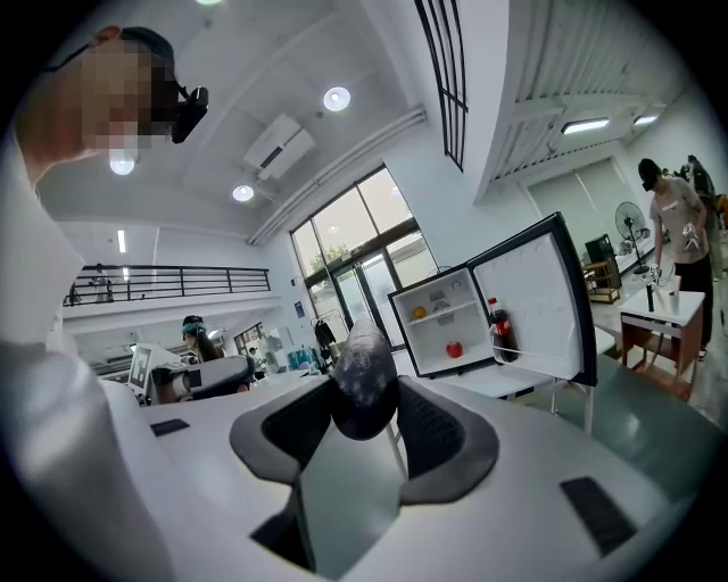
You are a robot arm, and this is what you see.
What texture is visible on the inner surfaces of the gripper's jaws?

A dark, textured grid-like pattern

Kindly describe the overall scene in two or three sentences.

The photograph shows a spacious, white-walled interior with tall windows, ceiling lights and a railed upper level. A small refrigerator stands open on a table, holding fruit and a bottle of dark soda. A person wearing a cap is close to the camera on the left, while other people are in the background.

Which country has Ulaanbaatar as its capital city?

Mongolia

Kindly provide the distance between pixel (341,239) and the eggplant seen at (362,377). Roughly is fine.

Approx. 4.6 metres.

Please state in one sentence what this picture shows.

A wide-angle view from a gripper shows its jaws around a dark, rounded object, with an open mini refrigerator and several people in a bright indoor workspace.

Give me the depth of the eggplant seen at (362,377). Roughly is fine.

Approx. 0.1 metres.

